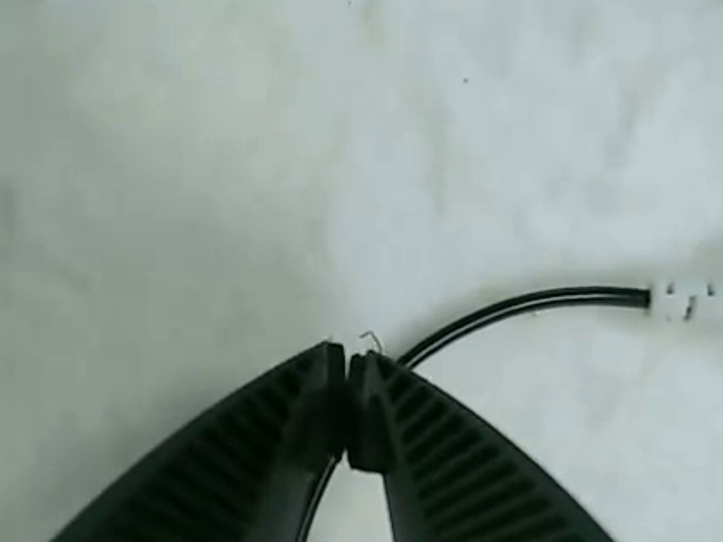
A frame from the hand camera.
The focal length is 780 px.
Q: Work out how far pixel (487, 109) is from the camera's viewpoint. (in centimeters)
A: 15.9 centimeters
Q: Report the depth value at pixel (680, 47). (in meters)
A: 0.162 meters
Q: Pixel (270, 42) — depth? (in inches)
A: 6.3 inches
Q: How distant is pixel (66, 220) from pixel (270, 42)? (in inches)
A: 2.1 inches
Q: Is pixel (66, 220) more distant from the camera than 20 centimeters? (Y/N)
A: N
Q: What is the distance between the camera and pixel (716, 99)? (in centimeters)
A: 16.1 centimeters
